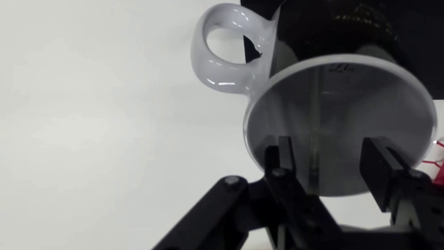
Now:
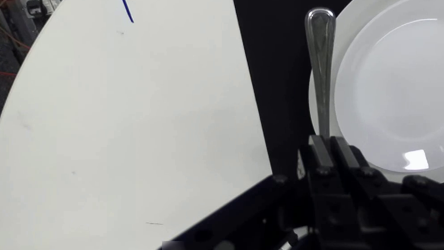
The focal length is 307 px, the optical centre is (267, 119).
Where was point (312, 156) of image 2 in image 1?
on the gripper
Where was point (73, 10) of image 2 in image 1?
out of view
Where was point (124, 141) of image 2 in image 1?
out of view
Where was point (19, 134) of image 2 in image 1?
out of view
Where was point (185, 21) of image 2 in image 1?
out of view
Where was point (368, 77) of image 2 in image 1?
out of view
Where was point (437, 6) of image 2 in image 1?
out of view
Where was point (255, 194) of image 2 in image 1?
on the gripper
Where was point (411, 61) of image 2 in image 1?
out of view
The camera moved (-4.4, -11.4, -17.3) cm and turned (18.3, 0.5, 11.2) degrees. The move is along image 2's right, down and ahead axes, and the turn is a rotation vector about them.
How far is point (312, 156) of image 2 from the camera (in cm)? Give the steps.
In image 1: it moves with the camera, so can't triangulate
Depth ~ 13.9 cm
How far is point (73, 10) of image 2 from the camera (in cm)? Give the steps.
In image 1: out of view, so can't triangulate
Depth ~ 30.0 cm
